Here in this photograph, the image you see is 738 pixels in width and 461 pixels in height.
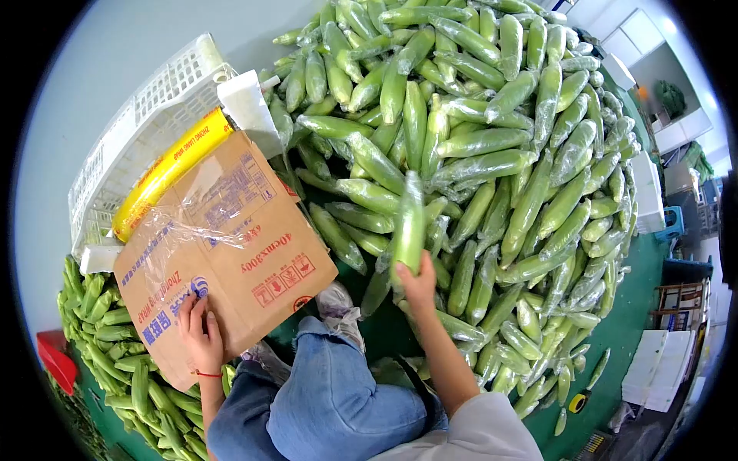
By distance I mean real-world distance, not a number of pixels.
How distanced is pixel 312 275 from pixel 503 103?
19.79 inches

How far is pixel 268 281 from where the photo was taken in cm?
35.6

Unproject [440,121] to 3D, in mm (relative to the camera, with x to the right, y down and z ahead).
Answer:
(145, -249, 486)

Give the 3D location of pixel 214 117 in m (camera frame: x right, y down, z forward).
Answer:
(-0.331, -0.231, 0.358)

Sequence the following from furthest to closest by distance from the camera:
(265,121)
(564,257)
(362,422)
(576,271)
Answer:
(576,271) > (564,257) > (265,121) > (362,422)

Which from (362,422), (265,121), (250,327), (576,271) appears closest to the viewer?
(362,422)

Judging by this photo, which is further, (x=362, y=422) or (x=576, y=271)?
(x=576, y=271)

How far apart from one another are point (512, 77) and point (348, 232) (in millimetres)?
577

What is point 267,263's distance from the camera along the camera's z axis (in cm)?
36.0

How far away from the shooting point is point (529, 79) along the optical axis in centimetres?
38.1

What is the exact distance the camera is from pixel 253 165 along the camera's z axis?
370 mm

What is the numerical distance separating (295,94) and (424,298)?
0.570 m

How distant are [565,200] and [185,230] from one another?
865 mm

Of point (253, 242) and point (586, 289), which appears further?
point (586, 289)

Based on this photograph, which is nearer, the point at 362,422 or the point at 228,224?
the point at 362,422

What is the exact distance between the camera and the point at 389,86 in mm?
487

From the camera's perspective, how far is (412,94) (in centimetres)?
47.7

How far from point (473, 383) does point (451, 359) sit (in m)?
0.067

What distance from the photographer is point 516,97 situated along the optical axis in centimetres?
39.1

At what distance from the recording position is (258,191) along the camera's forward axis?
36.9 cm

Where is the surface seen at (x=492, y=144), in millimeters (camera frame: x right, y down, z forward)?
(260, -194, 464)

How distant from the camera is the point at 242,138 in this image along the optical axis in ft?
1.213

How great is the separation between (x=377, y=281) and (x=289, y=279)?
0.880 feet
